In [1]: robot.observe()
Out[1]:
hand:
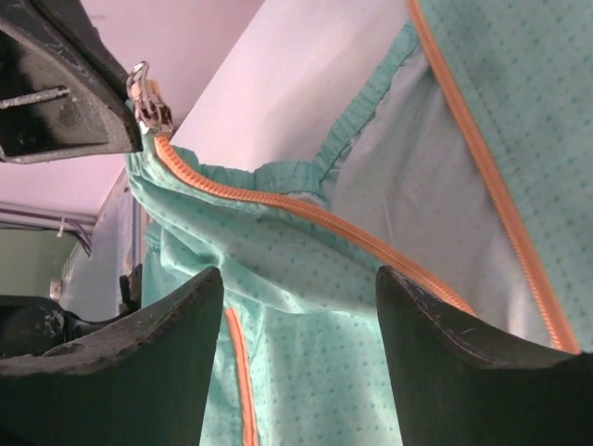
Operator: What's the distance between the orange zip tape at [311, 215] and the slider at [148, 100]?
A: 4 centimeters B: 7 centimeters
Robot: B
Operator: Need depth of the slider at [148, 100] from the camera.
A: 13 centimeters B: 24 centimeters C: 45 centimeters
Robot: A
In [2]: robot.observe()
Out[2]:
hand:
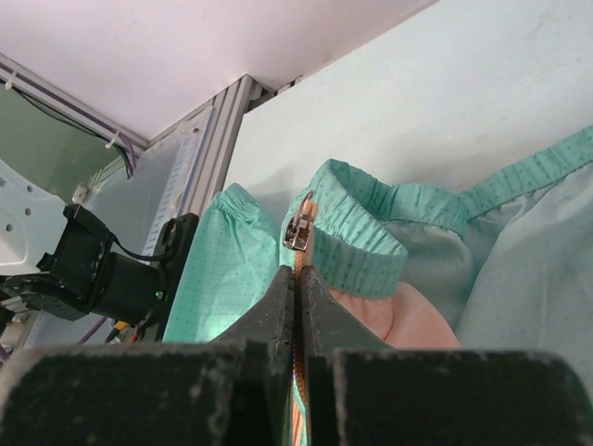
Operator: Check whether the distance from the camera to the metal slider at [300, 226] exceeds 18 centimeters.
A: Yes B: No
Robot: B
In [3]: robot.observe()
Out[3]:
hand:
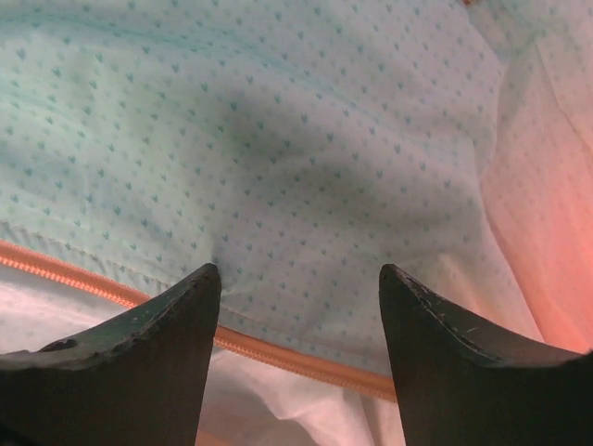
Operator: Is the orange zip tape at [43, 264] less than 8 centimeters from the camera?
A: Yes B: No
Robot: B
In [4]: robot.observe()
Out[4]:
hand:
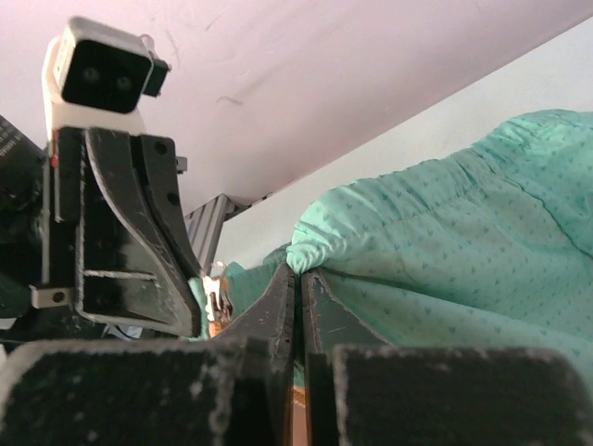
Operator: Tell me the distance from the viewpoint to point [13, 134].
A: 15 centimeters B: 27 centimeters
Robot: B
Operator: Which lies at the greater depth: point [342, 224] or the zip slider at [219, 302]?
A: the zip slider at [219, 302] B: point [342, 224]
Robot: A
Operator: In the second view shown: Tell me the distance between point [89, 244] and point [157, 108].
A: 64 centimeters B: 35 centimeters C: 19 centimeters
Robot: B
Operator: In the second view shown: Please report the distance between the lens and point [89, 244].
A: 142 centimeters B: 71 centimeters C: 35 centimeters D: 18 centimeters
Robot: C
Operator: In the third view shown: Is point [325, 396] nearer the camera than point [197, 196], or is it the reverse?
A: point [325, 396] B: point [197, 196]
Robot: B
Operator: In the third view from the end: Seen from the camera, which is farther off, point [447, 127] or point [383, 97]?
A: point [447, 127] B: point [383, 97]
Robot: B
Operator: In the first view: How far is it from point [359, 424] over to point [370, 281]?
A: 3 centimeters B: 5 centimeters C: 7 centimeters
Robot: C
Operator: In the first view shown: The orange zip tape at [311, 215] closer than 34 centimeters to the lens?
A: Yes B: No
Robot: A
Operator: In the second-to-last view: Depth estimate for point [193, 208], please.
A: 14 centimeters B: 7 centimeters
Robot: A
